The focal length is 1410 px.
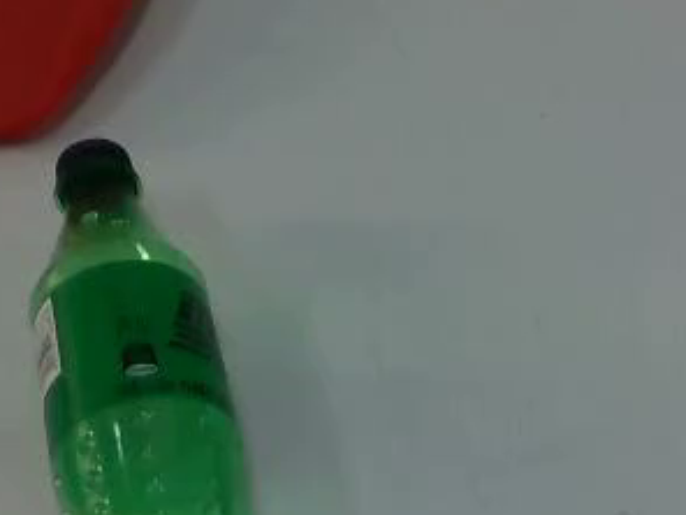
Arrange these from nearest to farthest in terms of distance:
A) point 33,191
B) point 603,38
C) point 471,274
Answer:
point 471,274, point 33,191, point 603,38

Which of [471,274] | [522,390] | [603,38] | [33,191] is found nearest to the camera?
[522,390]

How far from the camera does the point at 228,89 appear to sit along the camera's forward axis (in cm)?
62.1

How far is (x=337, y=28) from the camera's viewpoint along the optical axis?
25.40 inches

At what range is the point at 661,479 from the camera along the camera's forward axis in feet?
1.527

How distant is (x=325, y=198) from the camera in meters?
0.569

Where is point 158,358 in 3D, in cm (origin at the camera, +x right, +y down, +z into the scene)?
(-5.7, 3.1, 43.5)

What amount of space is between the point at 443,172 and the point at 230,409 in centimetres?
17.7

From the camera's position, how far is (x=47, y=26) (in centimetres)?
65.3

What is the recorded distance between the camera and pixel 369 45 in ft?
2.086

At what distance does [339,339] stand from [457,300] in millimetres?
47

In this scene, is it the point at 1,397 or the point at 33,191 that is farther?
the point at 33,191

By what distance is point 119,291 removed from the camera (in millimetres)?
453

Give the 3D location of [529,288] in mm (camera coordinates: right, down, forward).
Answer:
(70, 12, 529)

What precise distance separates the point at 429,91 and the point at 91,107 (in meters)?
0.145

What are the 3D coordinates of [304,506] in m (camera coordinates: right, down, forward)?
(-0.013, 0.083, 0.466)

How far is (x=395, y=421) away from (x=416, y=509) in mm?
37

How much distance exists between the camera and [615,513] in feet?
1.499

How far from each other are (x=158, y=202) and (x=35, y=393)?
10.3cm

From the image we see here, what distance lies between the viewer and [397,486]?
0.469m

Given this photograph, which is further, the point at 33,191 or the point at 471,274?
the point at 33,191

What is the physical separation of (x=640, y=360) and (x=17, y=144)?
27.6 centimetres

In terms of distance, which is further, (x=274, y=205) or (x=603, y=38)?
(x=603, y=38)
